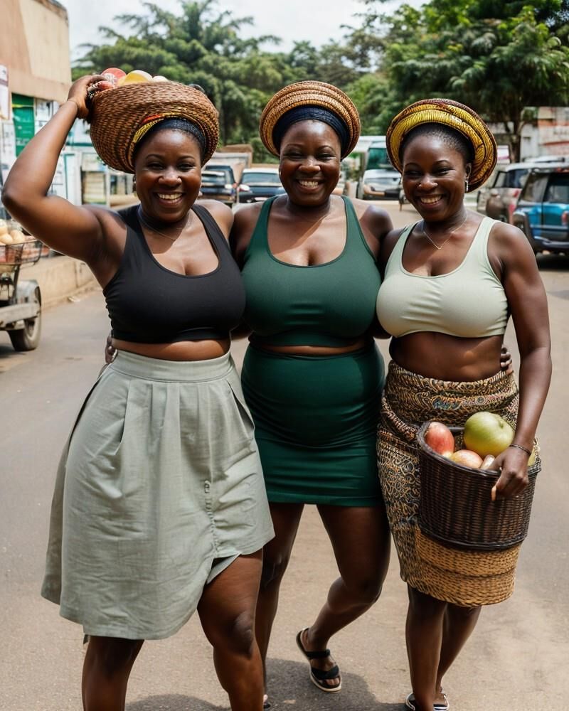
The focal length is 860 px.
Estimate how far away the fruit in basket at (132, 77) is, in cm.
270.3
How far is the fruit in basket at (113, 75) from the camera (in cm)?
278.9
